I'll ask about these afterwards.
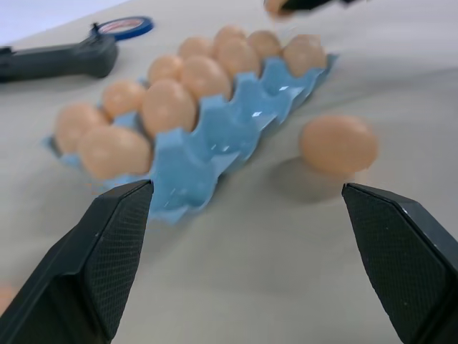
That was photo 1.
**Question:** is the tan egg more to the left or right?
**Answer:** Left

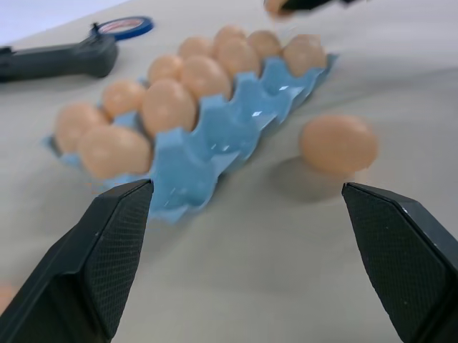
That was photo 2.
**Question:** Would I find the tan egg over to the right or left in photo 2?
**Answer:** Left

